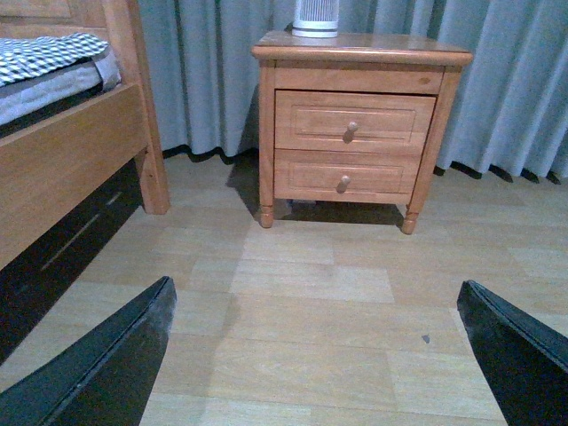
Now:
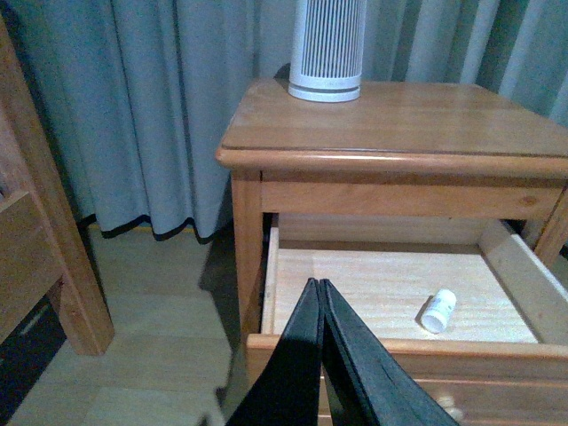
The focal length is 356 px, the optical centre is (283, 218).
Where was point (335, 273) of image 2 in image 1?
hidden
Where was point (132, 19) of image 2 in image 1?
out of view
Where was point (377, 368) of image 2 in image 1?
on the gripper
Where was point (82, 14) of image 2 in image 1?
out of view
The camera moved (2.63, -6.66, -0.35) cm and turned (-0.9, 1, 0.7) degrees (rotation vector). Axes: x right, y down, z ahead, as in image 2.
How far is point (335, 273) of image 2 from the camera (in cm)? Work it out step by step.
Match in image 1: hidden, so can't triangulate
Depth: about 51.2 cm
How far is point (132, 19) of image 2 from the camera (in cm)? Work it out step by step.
Match in image 1: out of view, so can't triangulate
Depth: about 69.3 cm
